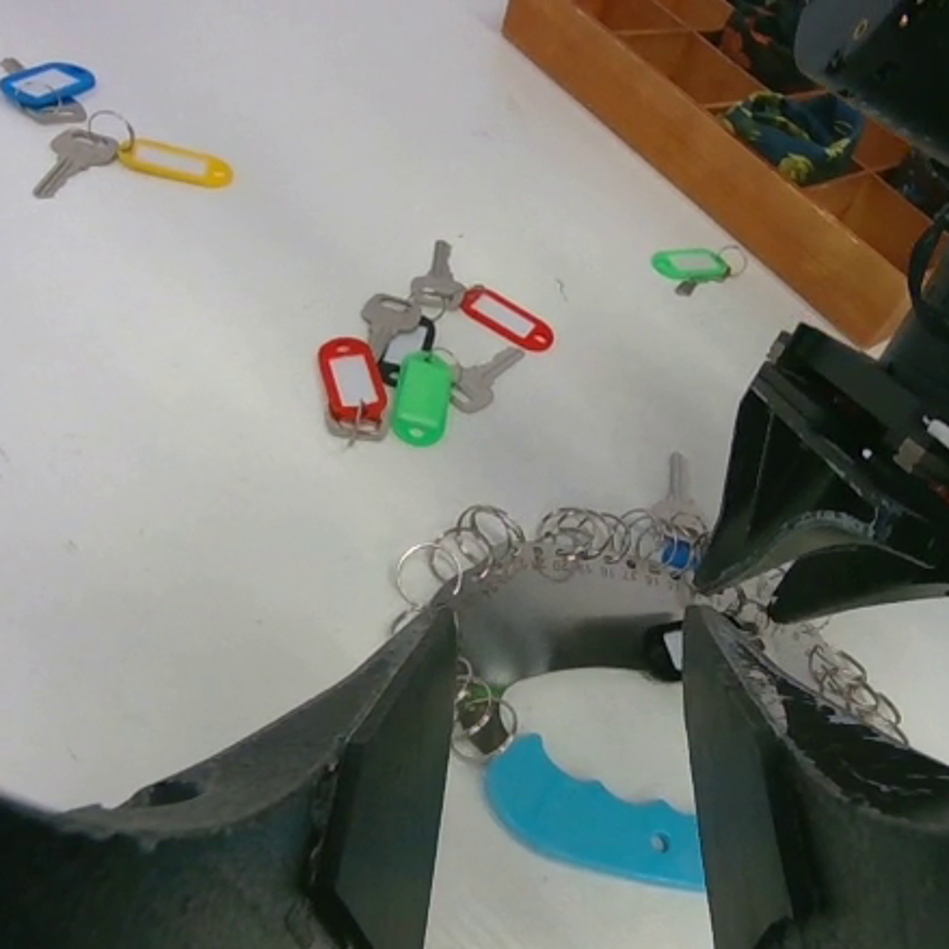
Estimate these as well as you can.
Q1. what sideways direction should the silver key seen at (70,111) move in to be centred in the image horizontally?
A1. right

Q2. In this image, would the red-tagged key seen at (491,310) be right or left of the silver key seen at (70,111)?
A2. right

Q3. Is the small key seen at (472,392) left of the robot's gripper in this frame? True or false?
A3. true

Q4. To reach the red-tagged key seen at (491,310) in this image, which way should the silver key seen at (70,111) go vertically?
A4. down

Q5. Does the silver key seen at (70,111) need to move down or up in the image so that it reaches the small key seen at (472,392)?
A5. down

